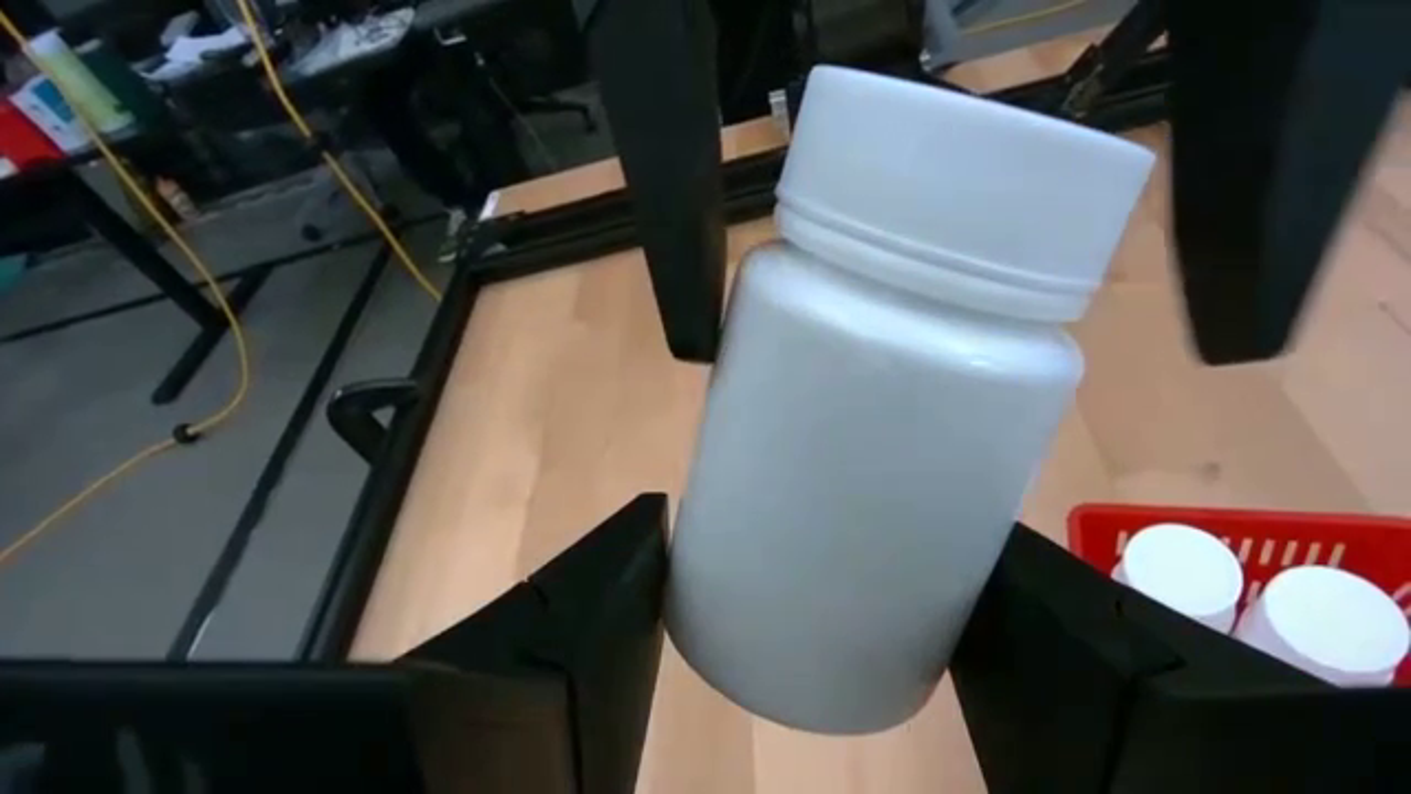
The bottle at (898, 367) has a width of four centimetres.
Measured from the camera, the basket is twenty-seven centimetres away.
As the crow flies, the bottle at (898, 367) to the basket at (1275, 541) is twenty-nine centimetres.
